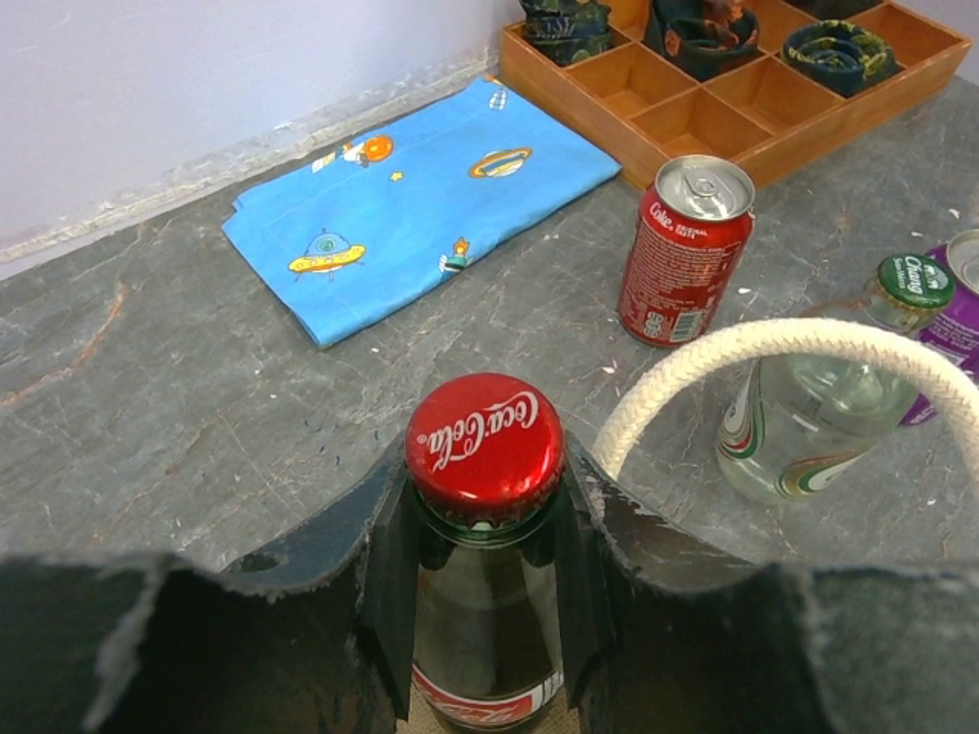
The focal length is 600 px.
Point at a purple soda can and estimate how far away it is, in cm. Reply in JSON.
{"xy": [950, 335], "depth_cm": 30.1}
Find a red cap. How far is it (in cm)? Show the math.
Location: (484, 442)
Opposite edges: (406, 449), (563, 449)
Apparent span = 563 - 406 = 157 px
Real span ≈ 2.7 cm
Depth = focal length * real span / apparent span = 600 * 2.7 / 157 = 10.3 cm
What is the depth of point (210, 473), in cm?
36.1
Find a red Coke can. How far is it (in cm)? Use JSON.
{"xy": [695, 225], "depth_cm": 31.9}
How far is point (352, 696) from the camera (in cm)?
7.0
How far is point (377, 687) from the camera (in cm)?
8.2
